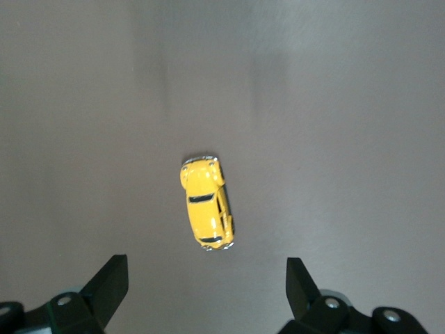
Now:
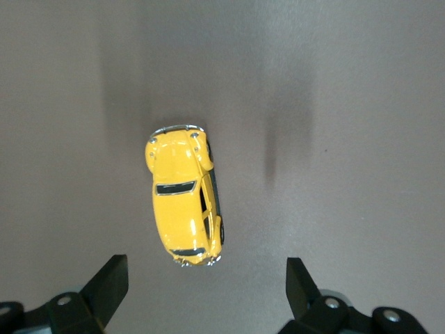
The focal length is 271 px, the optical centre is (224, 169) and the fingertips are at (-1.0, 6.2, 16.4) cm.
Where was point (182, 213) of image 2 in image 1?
[206, 214]
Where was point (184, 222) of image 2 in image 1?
[207, 220]
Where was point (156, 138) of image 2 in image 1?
[186, 166]
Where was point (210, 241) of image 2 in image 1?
[225, 232]
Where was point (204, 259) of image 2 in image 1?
[222, 245]
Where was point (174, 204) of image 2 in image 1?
[200, 208]
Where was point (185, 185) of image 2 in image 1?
[207, 196]
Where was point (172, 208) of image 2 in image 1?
[199, 211]
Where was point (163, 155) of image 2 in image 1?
[191, 177]
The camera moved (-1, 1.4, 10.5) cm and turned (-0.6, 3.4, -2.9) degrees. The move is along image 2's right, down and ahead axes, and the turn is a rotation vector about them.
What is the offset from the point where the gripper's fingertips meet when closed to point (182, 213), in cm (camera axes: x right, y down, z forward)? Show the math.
In image 1: (206, 214)
Lens distortion: small
Corrected for the turn = (206, 214) rotated by (0.6, -3.4, 2.9) degrees = (188, 210)
Shift in x = 188 − 182 = 6 px, too small to triangulate
Depth by eye ≈ 18.8 cm
Right of the camera = (x − centre x) × depth / focal length = (182 − 224) × 18.8 / 271 = -2.9 cm
Down from the camera = (y − centre y) × depth / focal length = (213 − 169) × 18.8 / 271 = 3.1 cm
Offset = (right, down, depth) − fingertips = (-2.9, 3.1, 18.8) − (-1.0, 6.2, 16.4) = (-1.9, -3.1, 2.4) cm
Between the fingers? no
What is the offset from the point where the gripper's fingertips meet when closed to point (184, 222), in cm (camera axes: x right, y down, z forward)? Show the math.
In image 1: (207, 220)
Lens distortion: small
Corrected for the turn = (207, 220) rotated by (0.6, -3.4, 2.9) degrees = (188, 216)
Shift in y = 216 − 222 = -6 px, too small to triangulate
Depth by eye ≈ 19.0 cm
Right of the camera = (x − centre x) × depth / focal length = (184 − 224) × 19.0 / 271 = -2.8 cm
Down from the camera = (y − centre y) × depth / focal length = (222 − 169) × 19.0 / 271 = 3.7 cm
Offset = (right, down, depth) − fingertips = (-2.8, 3.7, 19.0) − (-1.0, 6.2, 16.4) = (-1.8, -2.5, 2.6) cm
Between the fingers? no
